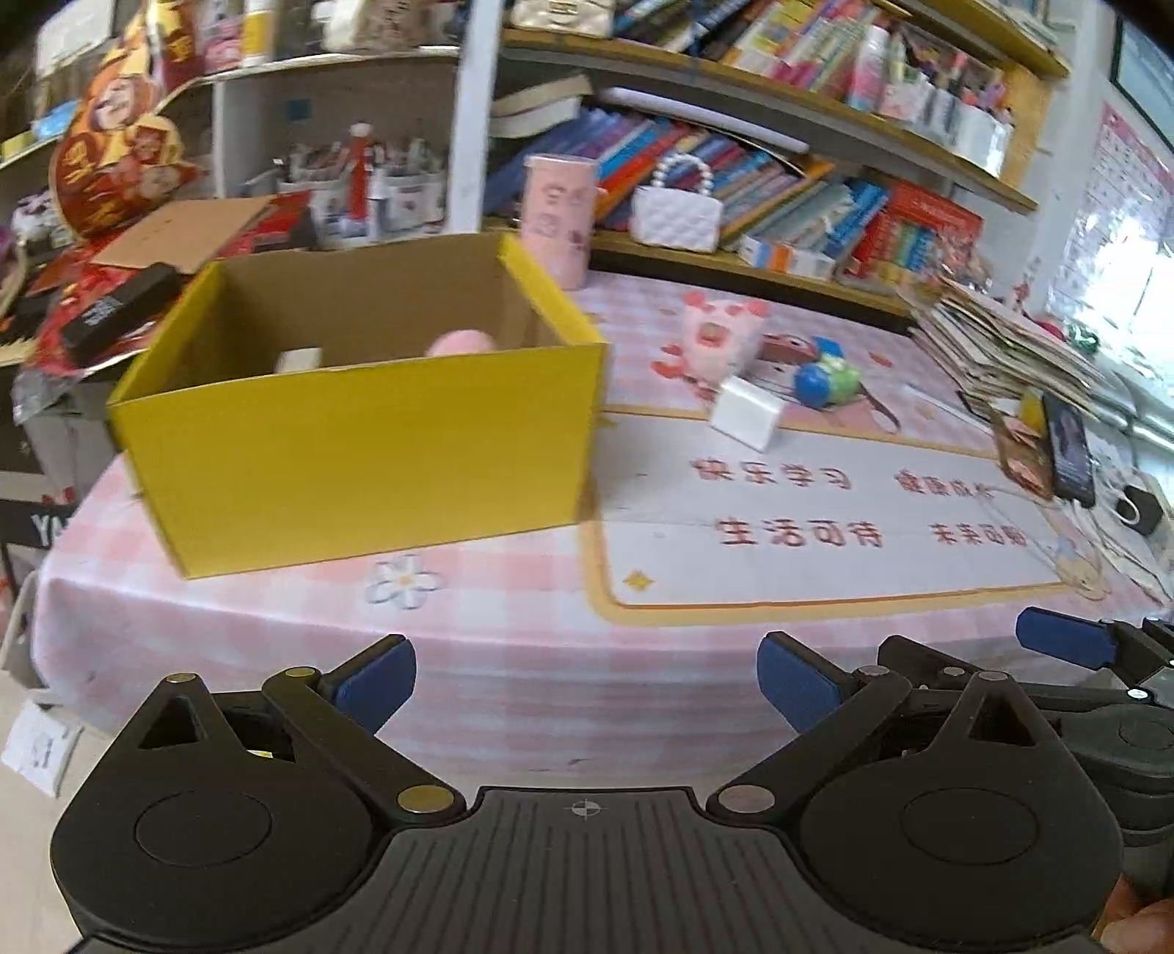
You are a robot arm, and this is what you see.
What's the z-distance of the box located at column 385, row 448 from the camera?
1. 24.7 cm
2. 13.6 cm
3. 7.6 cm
1.
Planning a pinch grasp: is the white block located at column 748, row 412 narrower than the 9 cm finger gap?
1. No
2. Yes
2.
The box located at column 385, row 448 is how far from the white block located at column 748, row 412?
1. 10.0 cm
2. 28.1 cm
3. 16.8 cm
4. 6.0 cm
2.
